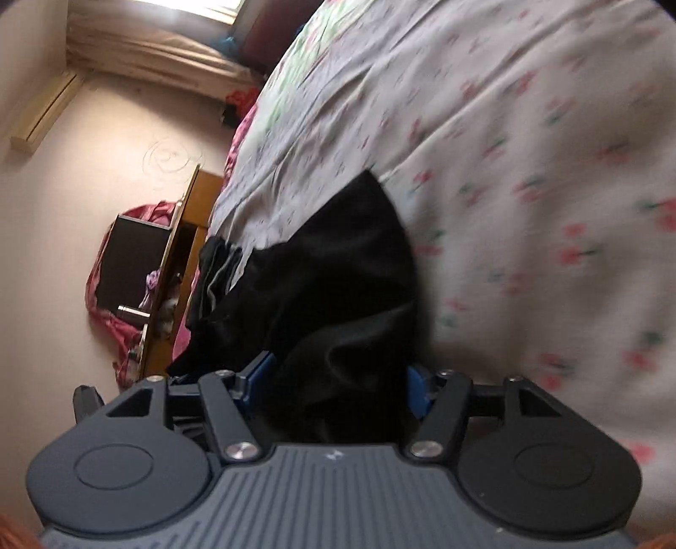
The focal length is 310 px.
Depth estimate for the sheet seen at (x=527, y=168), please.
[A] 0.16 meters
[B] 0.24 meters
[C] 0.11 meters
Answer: C
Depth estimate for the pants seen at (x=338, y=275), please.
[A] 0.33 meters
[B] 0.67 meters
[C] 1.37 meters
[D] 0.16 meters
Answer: D
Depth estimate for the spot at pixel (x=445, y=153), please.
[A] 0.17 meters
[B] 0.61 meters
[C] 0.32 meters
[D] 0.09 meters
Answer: A
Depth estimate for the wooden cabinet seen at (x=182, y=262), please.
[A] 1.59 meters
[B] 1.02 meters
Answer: A
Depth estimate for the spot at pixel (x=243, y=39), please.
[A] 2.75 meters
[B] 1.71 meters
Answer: B
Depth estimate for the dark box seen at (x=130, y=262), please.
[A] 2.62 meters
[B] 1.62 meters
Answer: B
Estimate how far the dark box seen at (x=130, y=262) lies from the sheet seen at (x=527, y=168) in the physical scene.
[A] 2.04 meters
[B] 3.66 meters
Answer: A
